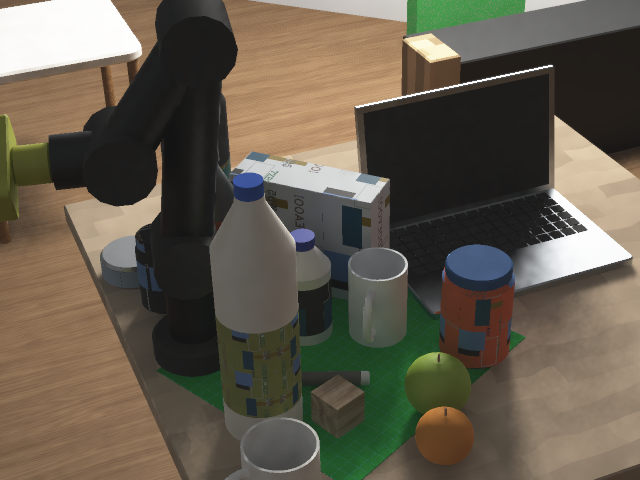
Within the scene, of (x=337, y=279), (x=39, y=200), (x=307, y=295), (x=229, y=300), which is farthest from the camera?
(x=39, y=200)

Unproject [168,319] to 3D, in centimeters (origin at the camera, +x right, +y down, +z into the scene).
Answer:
(-17.9, 9.4, 136.5)

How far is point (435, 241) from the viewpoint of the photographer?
157.1 centimetres

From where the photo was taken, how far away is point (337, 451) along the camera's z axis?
1253mm

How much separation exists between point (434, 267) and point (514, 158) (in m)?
0.230

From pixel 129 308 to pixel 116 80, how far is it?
2357 mm

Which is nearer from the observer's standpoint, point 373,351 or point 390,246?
point 373,351

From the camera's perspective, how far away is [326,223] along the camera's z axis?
1432mm

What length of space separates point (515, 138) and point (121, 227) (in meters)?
0.574

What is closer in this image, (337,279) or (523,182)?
(337,279)

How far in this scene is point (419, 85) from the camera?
8.679 ft

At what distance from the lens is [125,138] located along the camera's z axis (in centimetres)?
118.9

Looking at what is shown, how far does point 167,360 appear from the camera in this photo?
4.453ft

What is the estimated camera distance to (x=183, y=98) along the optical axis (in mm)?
1190

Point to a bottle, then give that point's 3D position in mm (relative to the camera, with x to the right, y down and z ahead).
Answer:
(256, 311), at (-64, 72, 1163)

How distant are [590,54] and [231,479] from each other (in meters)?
2.187

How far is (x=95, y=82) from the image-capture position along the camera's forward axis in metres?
3.715

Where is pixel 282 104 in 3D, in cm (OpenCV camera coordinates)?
(-11.6, -41.8, 355.1)

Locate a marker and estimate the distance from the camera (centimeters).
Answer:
(328,375), 133.6 centimeters
